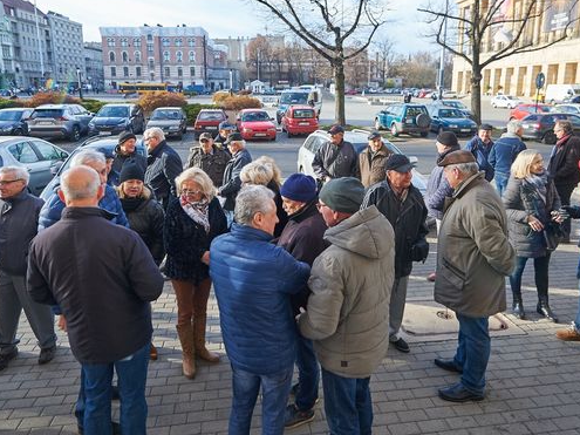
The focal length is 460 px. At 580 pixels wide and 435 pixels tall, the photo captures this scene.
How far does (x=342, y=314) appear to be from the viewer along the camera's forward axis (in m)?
2.69

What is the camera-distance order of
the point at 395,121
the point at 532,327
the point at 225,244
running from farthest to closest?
the point at 395,121, the point at 532,327, the point at 225,244

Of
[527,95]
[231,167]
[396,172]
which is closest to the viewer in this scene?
[396,172]

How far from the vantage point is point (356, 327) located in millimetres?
2694

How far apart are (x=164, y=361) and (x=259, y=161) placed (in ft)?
7.09

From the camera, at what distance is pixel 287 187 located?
3130 millimetres

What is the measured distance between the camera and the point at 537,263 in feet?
17.3

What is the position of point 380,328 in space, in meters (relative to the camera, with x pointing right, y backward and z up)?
(0.53, -2.77, -0.66)

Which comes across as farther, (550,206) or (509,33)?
(509,33)

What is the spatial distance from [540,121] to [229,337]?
22.9m

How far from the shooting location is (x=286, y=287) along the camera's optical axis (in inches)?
97.9

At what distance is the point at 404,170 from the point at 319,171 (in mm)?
3855

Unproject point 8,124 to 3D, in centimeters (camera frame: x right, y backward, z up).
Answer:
(-1241, -1999, 410)

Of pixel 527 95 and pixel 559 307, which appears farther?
pixel 527 95

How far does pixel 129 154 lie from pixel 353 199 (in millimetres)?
4718

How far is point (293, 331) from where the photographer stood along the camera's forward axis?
8.88 ft

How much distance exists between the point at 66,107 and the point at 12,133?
272cm

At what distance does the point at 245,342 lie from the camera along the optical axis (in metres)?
2.59

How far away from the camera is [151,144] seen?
638 centimetres

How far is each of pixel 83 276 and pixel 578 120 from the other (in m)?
24.7

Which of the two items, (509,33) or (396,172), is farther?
(509,33)

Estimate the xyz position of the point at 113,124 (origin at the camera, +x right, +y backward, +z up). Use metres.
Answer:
(-8.31, -21.32, 4.36)

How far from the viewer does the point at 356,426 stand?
2.85 meters
